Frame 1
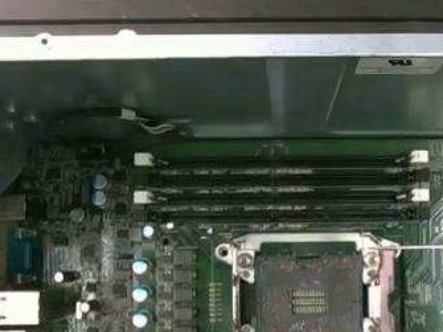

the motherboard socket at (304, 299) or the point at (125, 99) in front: the point at (125, 99)
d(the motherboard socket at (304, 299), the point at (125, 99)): 139 mm
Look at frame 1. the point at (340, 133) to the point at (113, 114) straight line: 121 mm
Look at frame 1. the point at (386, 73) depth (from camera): 193 mm
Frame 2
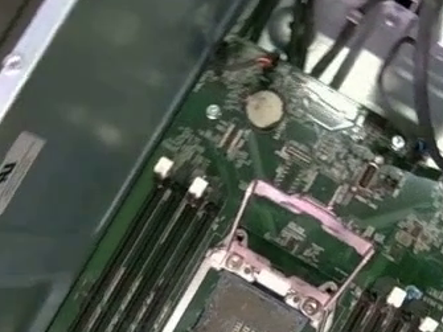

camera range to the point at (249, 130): 290 mm
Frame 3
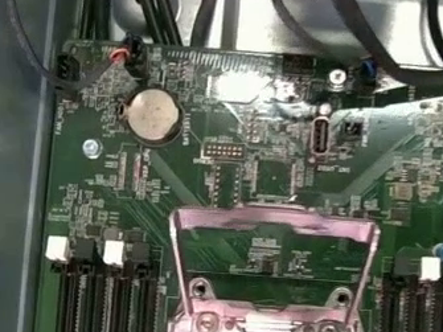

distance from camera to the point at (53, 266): 198 mm
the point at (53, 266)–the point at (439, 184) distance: 152 mm
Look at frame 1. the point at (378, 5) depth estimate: 147 mm
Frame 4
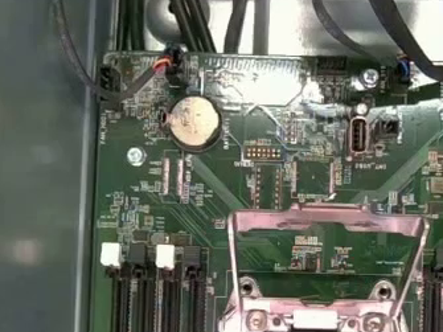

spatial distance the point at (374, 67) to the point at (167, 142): 92 mm
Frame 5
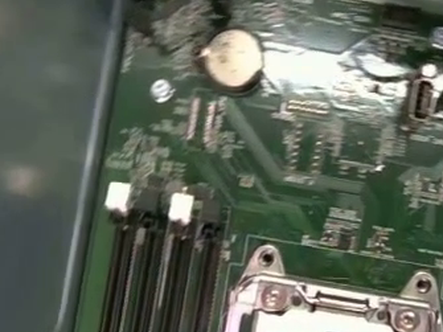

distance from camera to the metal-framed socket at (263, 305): 176 mm
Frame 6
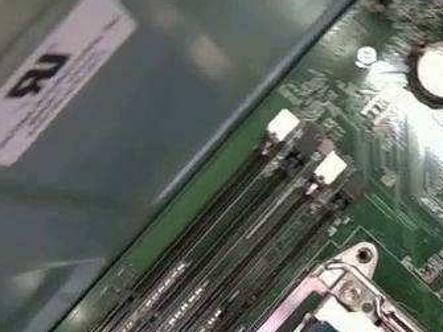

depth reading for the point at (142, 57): 99 mm
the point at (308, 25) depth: 178 mm
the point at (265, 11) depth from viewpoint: 136 mm
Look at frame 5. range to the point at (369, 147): 185 mm
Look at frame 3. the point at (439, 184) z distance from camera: 202 mm
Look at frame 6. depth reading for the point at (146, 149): 138 mm
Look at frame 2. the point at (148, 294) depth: 279 mm
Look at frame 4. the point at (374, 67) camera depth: 219 mm
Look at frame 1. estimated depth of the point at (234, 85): 213 mm
